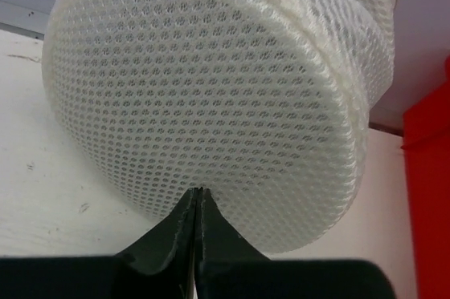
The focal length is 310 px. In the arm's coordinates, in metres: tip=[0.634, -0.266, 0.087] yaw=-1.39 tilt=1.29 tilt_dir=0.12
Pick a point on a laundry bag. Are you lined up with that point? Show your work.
Laundry bag: pixel (215, 94)
Spot straight below the gripper: (203, 196)
Offset right in the picture ~ -0.005 m (measured in the arm's xy plane; from this camera angle, the point appears right of the landing spot)
Offset up in the picture ~ 0.025 m
Picture right, in the arm's axes = (cos(yaw), sin(yaw)) = (cos(-1.39), sin(-1.39)) = (0.180, -0.984)
Picture up, in the arm's axes = (-sin(yaw), cos(yaw)) = (0.984, 0.180)
Move = offset right * picture right + offset up * picture up = -0.005 * (0.180, -0.984) + 0.025 * (0.984, 0.180) = (0.024, 0.009) m
Target = tip + move = (0.634, -0.266) + (0.024, 0.009) = (0.658, -0.257) m
Length of the move = sqrt(0.024**2 + 0.009**2) = 0.026 m
Lined up (within 0.02 m)? 0.026 >= 0.02, so no
